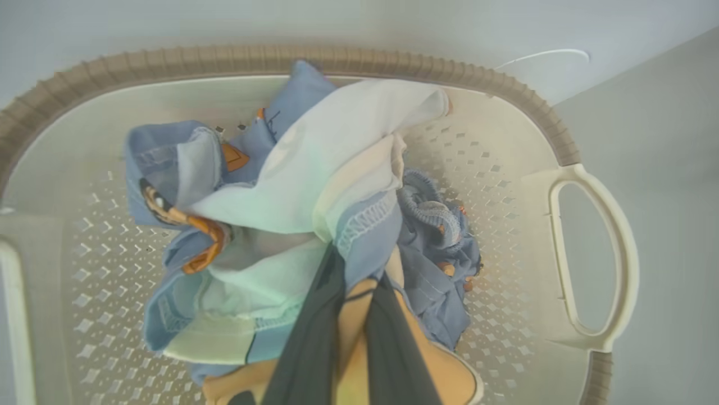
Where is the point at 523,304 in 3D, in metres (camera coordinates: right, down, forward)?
(0.116, 0.078, 0.194)

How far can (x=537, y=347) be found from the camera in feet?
0.599

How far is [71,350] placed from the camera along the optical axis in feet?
0.413

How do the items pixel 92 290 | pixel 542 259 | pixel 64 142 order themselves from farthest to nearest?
1. pixel 542 259
2. pixel 92 290
3. pixel 64 142

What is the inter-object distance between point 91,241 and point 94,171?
0.136 ft

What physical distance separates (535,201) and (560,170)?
0.026 m

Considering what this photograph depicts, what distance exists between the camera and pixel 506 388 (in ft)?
0.609

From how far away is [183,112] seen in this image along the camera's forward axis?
0.445 ft

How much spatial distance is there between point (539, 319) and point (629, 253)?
71 mm

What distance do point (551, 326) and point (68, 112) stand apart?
283 millimetres

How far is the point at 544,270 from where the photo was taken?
182mm

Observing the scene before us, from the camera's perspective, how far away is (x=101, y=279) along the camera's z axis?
0.497 feet

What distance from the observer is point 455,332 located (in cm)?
21.5

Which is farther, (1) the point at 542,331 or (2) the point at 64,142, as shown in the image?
(1) the point at 542,331

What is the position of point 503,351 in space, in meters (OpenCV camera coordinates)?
(0.107, 0.115, 0.201)

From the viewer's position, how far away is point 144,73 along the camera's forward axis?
4.50 inches

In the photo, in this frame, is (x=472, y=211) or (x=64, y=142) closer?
(x=64, y=142)

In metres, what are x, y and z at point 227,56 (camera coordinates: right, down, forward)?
(-0.055, -0.058, 0.118)

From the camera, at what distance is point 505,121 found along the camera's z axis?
17.1 cm

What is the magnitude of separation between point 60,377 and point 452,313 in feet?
0.734

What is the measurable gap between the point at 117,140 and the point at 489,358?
27.1 centimetres

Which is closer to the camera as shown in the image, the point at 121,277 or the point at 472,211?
the point at 121,277

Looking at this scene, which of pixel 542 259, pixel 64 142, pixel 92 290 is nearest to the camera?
pixel 64 142
